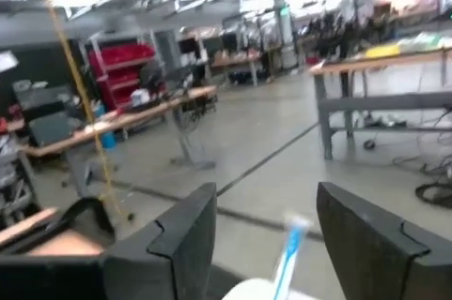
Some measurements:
Operator: What up/down adjustment of the end effector, in its own frame, centers it on the blue toothbrush near (286, 254)? (in mm) Tell me briefly.
Robot: It's 138 mm down.
